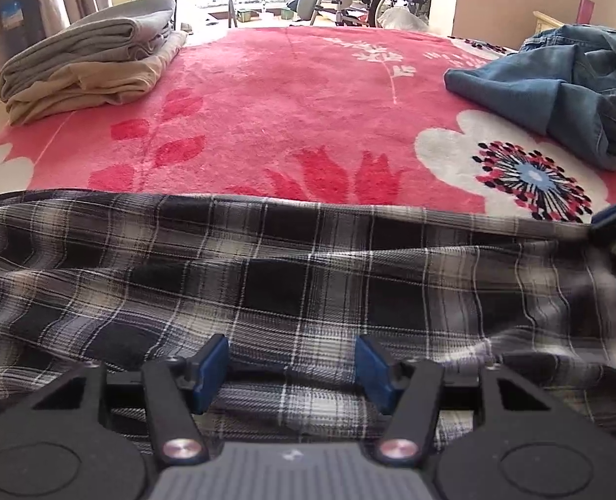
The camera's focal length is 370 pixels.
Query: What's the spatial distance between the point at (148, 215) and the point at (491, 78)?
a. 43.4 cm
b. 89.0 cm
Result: a
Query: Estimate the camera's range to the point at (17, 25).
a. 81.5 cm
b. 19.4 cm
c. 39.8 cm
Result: a
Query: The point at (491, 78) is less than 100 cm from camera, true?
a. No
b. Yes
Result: b
